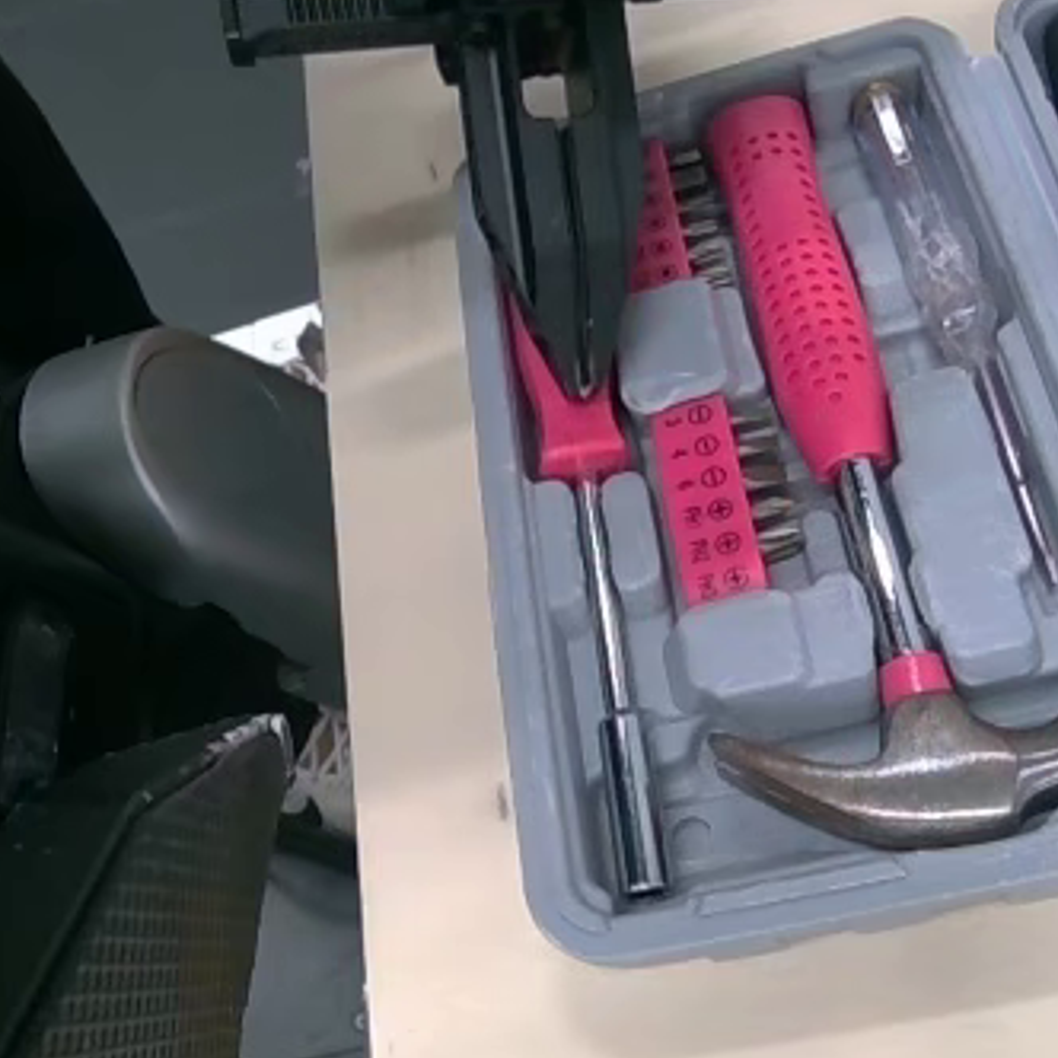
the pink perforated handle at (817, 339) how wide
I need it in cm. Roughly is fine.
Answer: 2cm.
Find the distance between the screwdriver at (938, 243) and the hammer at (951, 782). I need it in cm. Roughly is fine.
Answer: 12cm.
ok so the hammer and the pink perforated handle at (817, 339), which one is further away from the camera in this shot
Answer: The pink perforated handle.
